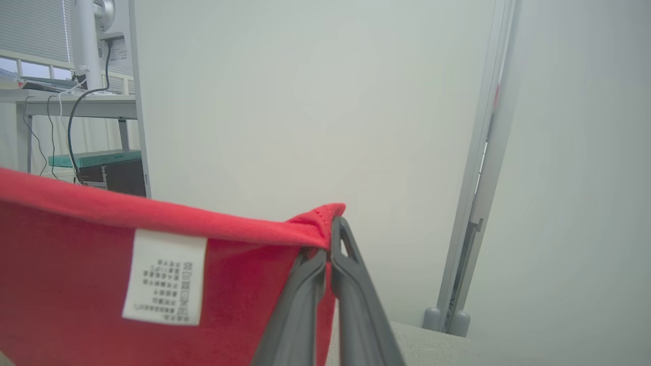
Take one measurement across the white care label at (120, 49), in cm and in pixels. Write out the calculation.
Actual size: about 10.0 cm
Opposite edges: (120, 39), (120, 66)
Apparent size = 66 - 39 = 27 px
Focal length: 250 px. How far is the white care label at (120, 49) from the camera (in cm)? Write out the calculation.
Depth = focal length * actual size / apparent size = 250 * 10.0 / 27 = 92.6 cm
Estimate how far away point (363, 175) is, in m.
0.636
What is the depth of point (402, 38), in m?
0.539
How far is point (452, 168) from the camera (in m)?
0.575
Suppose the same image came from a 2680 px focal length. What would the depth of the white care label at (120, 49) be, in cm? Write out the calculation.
Depth = focal length * actual size / apparent size = 2680 * 10.0 / 27 = 992.6 cm
